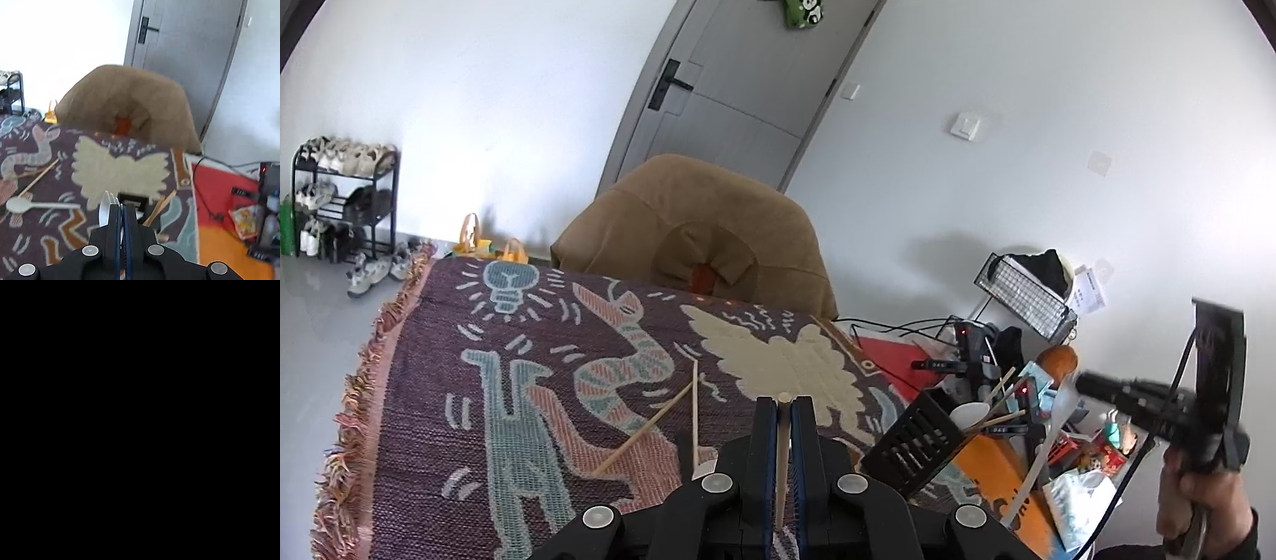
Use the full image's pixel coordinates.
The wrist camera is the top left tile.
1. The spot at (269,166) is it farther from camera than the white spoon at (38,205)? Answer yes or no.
Yes.
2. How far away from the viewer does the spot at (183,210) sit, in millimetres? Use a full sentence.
The spot at (183,210) is at a depth of 426 mm.
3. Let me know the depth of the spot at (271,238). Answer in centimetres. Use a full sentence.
Relative to the camera, the spot at (271,238) sits at a depth of 34.4 cm.
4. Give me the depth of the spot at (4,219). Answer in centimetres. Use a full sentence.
The camera is separated from the spot at (4,219) by 30.7 cm.
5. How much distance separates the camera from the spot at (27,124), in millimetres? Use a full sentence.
The distance from the camera to the spot at (27,124) is 579 mm.
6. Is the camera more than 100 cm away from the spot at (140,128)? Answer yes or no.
No.
